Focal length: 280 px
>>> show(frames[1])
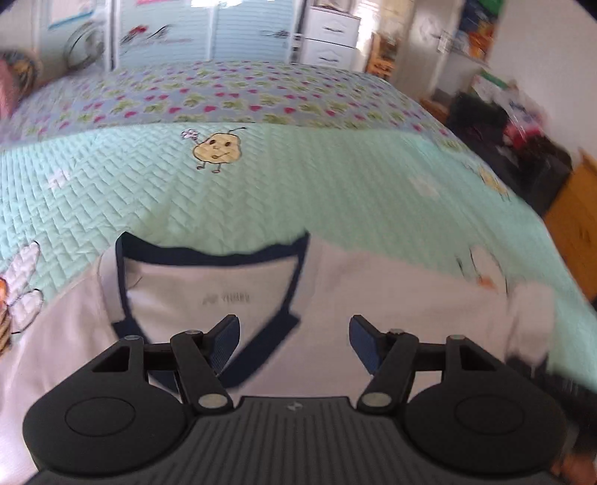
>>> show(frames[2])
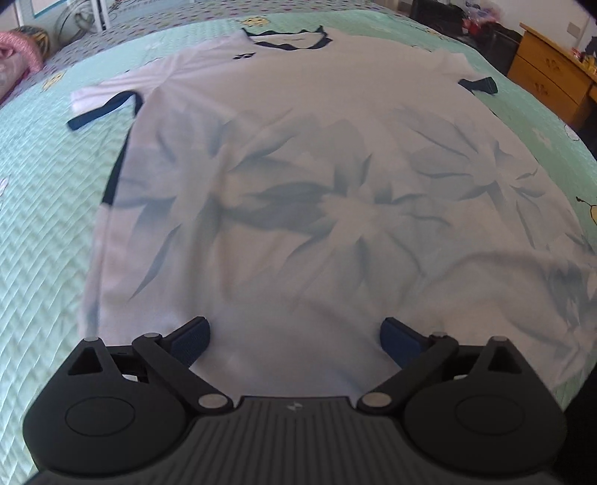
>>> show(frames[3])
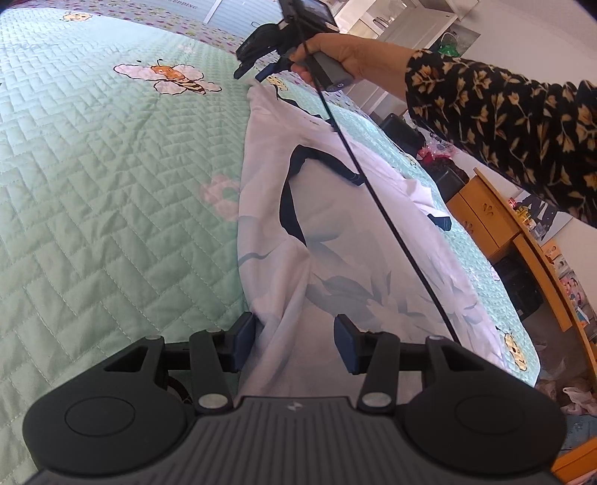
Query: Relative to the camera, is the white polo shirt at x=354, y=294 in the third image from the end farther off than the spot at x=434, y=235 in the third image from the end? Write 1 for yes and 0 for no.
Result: 0
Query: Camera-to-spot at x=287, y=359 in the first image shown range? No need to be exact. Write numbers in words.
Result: Nineteen centimetres
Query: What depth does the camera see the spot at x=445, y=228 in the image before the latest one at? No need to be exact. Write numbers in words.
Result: Nineteen centimetres
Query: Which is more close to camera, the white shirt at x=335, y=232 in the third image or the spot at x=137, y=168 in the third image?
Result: The spot at x=137, y=168 in the third image
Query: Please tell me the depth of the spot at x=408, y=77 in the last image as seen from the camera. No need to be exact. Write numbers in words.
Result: Twenty-five centimetres
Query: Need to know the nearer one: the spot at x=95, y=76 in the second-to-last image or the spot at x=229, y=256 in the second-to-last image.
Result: The spot at x=229, y=256 in the second-to-last image
